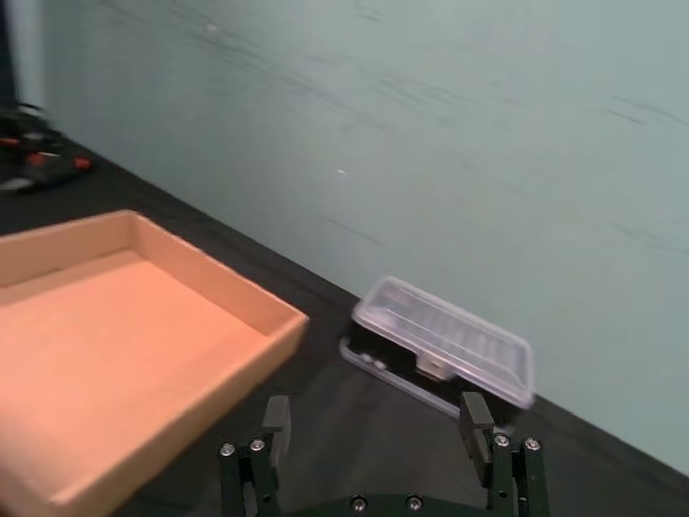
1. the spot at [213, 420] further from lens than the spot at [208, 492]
Yep.
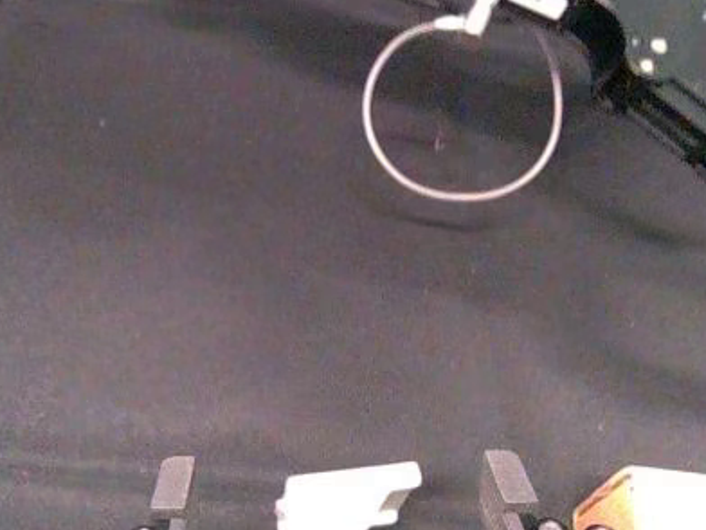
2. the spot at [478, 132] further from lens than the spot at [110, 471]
Yep.
